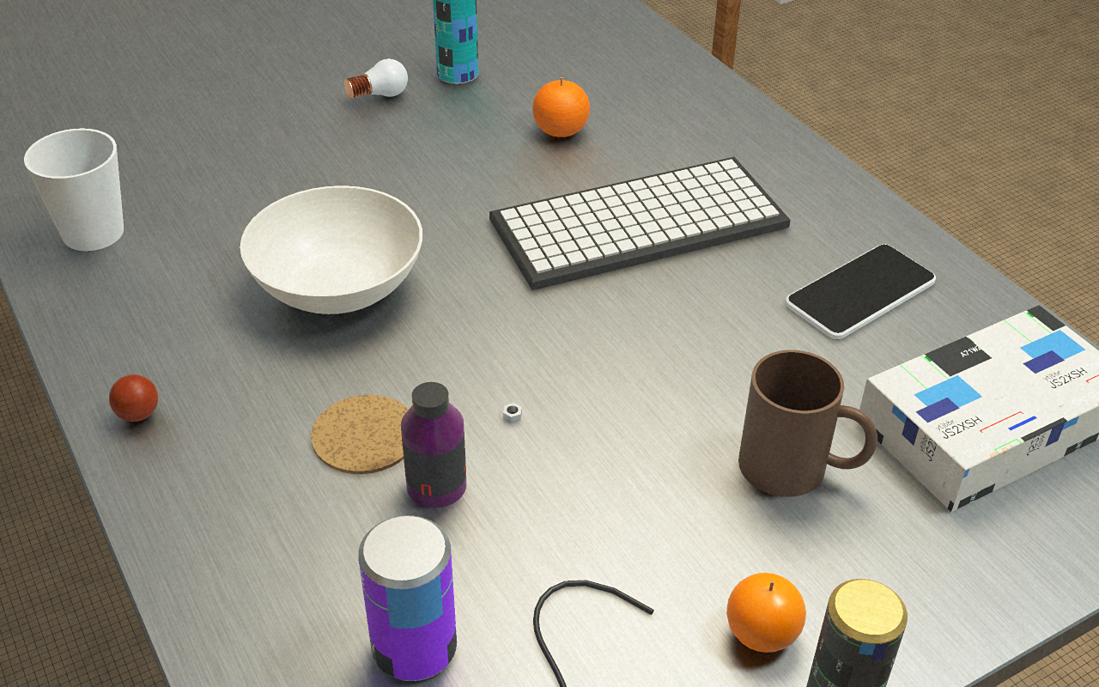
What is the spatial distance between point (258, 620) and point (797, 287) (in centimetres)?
64.2

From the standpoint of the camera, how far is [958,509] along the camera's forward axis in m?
1.105

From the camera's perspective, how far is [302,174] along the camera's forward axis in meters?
1.468

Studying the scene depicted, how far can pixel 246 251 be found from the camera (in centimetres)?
127.7

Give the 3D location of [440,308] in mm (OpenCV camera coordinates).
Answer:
(-110, -35, 1296)

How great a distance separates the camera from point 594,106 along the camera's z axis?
5.195ft

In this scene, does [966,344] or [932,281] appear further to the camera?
[932,281]

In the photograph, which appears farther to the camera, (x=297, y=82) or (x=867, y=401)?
(x=297, y=82)

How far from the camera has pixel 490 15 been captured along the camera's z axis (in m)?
1.754

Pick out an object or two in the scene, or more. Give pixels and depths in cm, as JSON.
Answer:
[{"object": "box", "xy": [988, 406], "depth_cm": 112.1}, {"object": "ball", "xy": [133, 398], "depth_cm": 114.5}]

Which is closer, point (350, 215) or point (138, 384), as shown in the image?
point (138, 384)

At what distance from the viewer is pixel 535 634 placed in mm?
1003

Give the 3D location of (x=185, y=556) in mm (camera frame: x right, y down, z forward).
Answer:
(-301, 176, 1059)

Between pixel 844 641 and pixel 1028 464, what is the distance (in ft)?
1.172

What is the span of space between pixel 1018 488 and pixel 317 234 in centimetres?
73.5

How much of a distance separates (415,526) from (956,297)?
670mm

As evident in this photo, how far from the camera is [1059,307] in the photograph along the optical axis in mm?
2714

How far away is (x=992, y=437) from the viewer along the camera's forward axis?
3.588 feet
